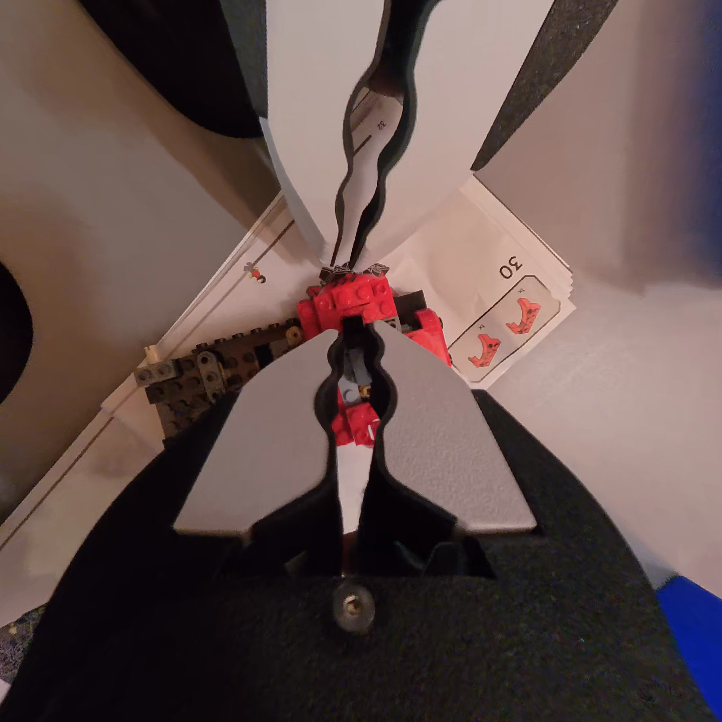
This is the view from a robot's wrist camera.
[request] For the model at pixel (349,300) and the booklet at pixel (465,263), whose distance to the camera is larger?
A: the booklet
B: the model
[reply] A
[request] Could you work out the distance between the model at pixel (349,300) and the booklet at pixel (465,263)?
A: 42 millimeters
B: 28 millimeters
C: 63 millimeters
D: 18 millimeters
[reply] C
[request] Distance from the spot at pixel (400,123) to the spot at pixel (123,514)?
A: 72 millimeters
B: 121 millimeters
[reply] B
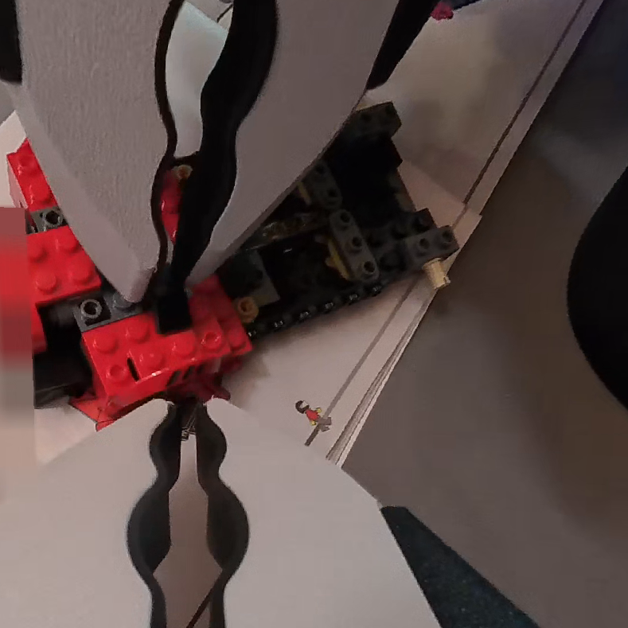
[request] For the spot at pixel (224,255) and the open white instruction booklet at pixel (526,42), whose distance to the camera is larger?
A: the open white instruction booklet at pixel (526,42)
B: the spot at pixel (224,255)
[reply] A
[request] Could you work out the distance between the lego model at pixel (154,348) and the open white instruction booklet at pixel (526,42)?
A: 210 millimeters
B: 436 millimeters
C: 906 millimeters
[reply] A
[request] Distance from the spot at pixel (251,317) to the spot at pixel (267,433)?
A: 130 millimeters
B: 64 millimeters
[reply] B
